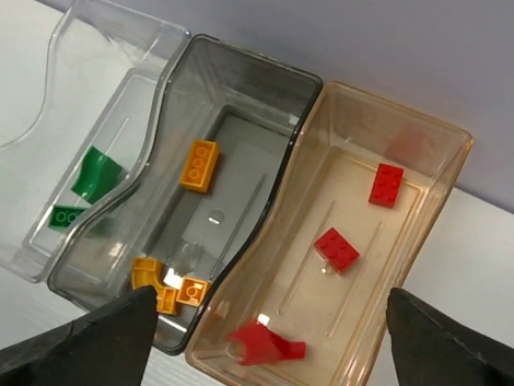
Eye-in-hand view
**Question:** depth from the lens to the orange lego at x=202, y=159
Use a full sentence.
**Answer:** Looking through the camera, the orange lego at x=202, y=159 is about 0.279 m away.

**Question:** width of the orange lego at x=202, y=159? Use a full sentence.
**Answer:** To grasp the orange lego at x=202, y=159, the gripper must open about 0.019 m.

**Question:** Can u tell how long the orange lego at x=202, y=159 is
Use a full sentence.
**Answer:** In real life, the orange lego at x=202, y=159 is about 0.034 m long.

